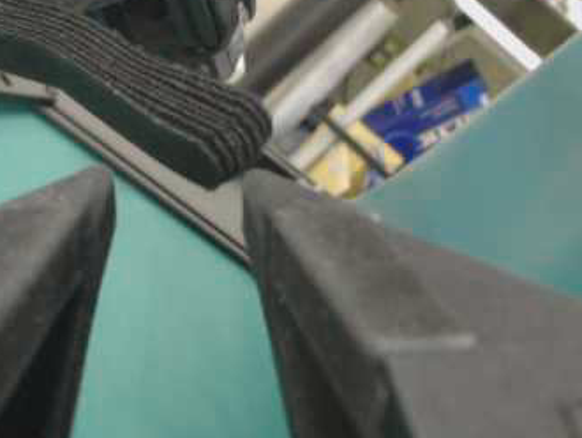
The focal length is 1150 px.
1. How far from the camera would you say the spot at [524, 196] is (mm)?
807 millimeters
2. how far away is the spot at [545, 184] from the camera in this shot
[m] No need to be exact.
0.80 meters
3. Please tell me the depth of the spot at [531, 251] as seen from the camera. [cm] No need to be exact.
77 centimeters
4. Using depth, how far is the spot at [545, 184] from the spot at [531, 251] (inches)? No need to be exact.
2 inches
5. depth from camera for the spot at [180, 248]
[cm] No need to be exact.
77 centimeters
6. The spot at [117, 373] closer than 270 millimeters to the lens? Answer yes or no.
No
